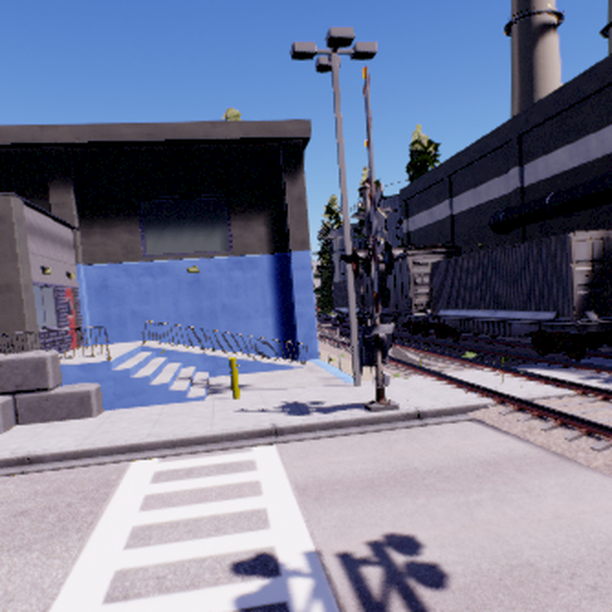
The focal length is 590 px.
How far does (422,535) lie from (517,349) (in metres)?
18.9

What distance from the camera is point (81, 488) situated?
403 inches

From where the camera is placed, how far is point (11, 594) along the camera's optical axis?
640cm

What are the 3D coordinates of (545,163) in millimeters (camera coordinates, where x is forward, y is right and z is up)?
(27213, 11113, 6497)

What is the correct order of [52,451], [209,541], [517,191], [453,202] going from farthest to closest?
[453,202]
[517,191]
[52,451]
[209,541]

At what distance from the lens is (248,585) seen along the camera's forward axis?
610 cm

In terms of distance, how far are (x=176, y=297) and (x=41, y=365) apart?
11.5 meters

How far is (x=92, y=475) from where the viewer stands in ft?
36.2

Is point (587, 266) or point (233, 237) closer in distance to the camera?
point (587, 266)

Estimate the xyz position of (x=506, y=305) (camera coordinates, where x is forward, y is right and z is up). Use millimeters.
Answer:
(21798, 7578, -18)

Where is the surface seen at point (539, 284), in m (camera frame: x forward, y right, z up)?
(19.50, 7.89, 0.66)

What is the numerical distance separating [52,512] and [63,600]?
10.6ft

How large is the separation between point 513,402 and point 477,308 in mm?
11990

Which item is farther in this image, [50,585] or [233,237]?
[233,237]

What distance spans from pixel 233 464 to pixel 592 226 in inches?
769

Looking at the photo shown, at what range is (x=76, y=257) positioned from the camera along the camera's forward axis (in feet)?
84.7

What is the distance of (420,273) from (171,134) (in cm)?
1438

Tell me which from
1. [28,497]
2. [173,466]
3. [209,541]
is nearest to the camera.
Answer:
[209,541]

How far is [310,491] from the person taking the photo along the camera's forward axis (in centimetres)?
896

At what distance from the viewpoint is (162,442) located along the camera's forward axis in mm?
12305

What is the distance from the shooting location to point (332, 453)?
11109mm

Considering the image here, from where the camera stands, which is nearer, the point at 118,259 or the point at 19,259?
the point at 19,259

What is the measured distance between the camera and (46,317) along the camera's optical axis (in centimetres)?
2114
